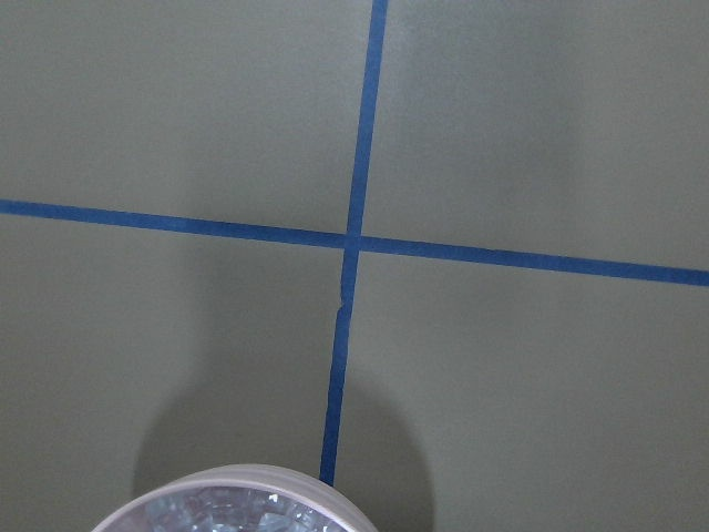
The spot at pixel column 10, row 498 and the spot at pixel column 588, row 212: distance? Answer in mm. 446mm
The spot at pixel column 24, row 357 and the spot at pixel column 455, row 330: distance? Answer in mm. 302mm
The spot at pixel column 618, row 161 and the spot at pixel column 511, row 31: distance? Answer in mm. 110mm
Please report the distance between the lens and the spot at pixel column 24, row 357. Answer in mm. 361mm
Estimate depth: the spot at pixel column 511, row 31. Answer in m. 0.335m
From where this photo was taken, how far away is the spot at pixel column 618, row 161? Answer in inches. 13.0in
